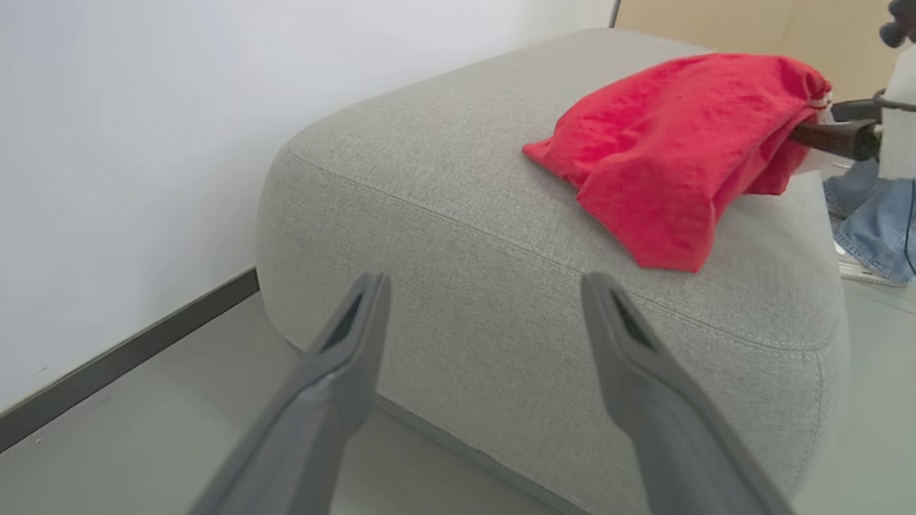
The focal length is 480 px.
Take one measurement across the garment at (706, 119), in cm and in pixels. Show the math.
Real span ≈ 19.9 cm
Edges: (598, 221), (774, 56)
Span in pixels = √((774 − 598)² + (221 − 56)²) = 241 px
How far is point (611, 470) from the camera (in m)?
0.407
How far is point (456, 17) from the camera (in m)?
0.982
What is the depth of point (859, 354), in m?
0.877
